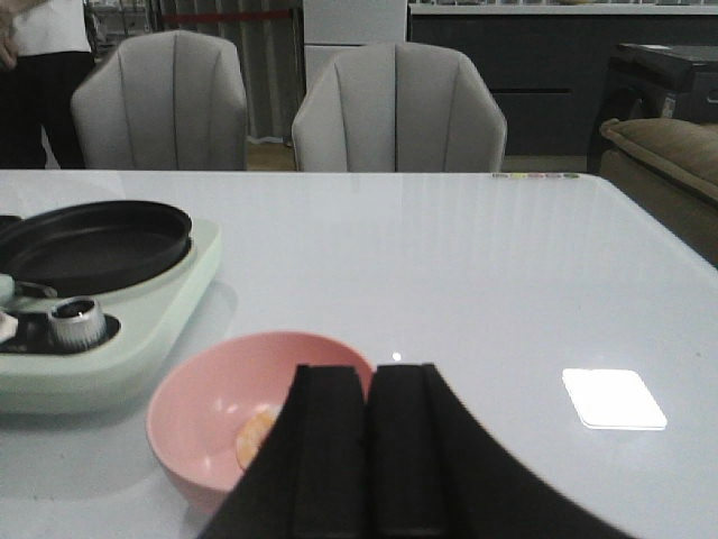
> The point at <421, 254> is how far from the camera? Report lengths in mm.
633 millimetres
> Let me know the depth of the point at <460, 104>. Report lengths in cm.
125.5 centimetres
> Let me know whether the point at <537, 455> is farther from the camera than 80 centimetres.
no
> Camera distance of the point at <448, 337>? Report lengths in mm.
479 millimetres
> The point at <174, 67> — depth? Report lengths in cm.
157.6 centimetres
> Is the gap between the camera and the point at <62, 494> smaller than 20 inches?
yes
